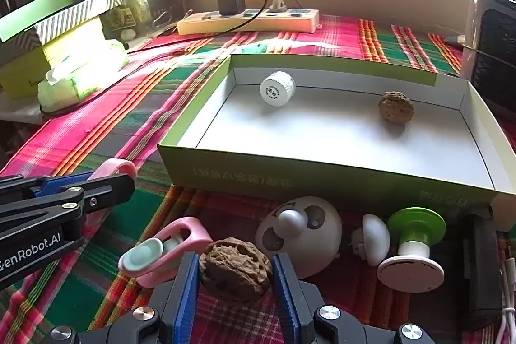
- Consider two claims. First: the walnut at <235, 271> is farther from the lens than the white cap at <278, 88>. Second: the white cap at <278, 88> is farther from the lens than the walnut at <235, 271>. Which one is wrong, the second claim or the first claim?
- The first claim
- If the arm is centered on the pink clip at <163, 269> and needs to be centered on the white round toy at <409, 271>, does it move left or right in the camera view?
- Right
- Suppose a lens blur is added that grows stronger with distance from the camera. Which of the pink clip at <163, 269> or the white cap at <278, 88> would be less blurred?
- The pink clip
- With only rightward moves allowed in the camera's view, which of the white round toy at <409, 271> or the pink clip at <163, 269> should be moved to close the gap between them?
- The pink clip
